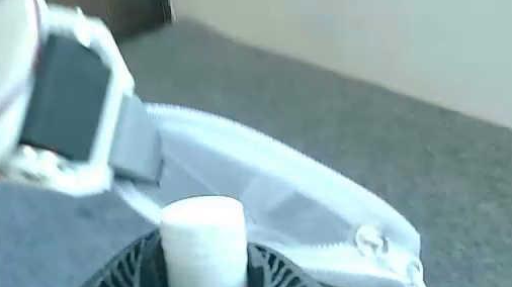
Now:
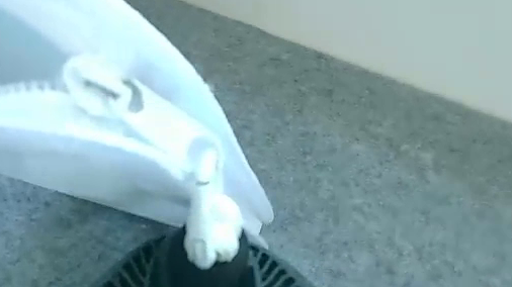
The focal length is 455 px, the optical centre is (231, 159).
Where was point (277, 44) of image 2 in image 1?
[401, 102]
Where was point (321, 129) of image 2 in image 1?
[448, 190]
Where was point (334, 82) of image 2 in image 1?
[459, 139]
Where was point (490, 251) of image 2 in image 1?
out of view
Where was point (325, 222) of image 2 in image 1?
[456, 282]
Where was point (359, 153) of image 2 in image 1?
[487, 213]
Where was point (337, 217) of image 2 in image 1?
[467, 277]
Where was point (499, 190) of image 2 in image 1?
out of view
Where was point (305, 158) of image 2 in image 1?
[434, 218]
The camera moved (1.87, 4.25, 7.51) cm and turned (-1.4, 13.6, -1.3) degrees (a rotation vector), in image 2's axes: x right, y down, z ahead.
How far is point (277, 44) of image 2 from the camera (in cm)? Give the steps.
Match in image 1: (401, 102)
Lens distortion: small
Without the rotation = (401, 102) rotated by (1.4, -13.6, 1.3) degrees = (288, 97)
Disparity in y = 97 - 44 = 53 px
Pixels from centre = 97 - 159 = -62 px
Depth = (focal length × move down - pixels from centre × move ahead) / disparity = (455 × 4.25 - (-62) × 7.51) / 53 = (1933.75 - (-465.62)) / 53 = 2399.37 / 53 = 45.3 cm
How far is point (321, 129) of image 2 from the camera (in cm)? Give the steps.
Match in image 1: (448, 190)
Lens distortion: small
Without the rotation = (448, 190) rotated by (1.4, -13.6, 1.3) degrees = (326, 180)
Disparity in y = 180 - 129 = 51 px
Pixels from centre = 180 - 159 = 21 px
Depth = (focal length × move down - pixels from centre × move ahead) / disparity = (455 × 4.25 - 21 × 7.51) / 51 = (1933.75 - 157.71) / 51 = 1776.04 / 51 = 34.8 cm
